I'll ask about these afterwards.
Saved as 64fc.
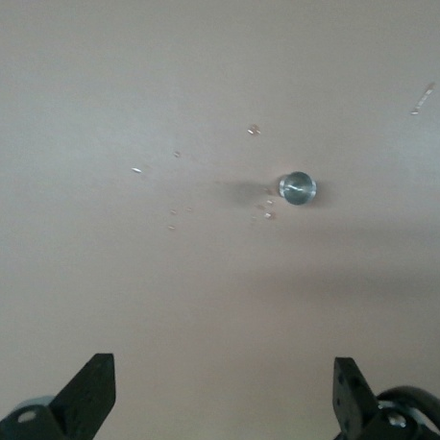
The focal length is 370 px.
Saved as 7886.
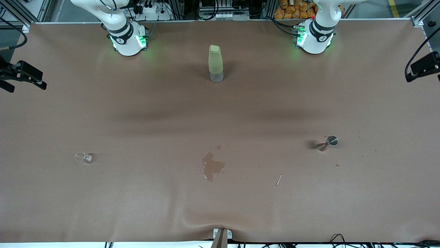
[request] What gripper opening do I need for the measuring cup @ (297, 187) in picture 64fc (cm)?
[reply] 7 cm
